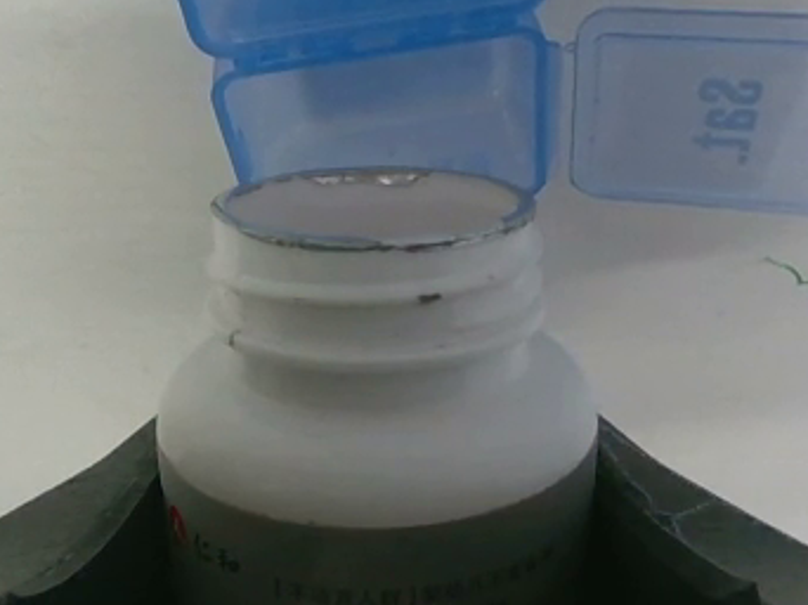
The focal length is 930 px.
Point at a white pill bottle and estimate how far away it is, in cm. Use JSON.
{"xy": [376, 438], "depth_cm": 8.6}
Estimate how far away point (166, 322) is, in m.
0.16
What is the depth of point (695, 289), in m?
0.17
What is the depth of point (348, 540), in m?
0.09
